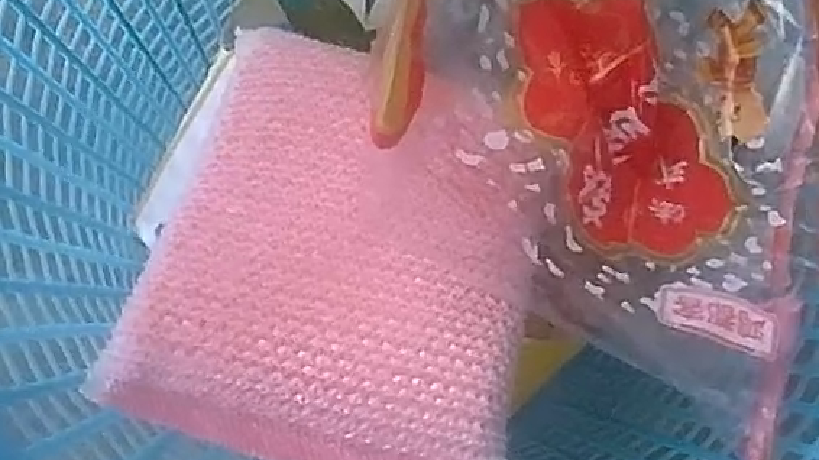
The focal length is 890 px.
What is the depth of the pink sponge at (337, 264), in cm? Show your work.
Physical size ≈ 7.8 cm
Edge pixels: (176, 212), (521, 325)
Apparent size = √((521 - 176)² + (325 - 212)²) = 363 px
Depth = focal length × physical size / apparent size = 890 × 7.8 / 363 = 19.1 cm
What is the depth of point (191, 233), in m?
0.191
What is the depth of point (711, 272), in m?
0.186
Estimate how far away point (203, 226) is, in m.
0.191
